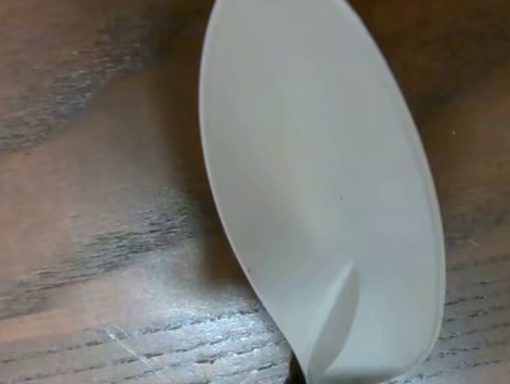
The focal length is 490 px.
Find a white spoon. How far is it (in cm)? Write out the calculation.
Position in the image: (316, 162)
Edges: (236, 253), (433, 189)
Apparent span = sqrt((433 - 236)**2 + (253 - 189)**2) = 207 px
Actual span ~ 3.3 cm
Depth = focal length * actual span / apparent span = 490 * 3.3 / 207 = 7.8 cm
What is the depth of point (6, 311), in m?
0.088
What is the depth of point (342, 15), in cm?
6.3
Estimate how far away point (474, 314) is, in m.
0.087
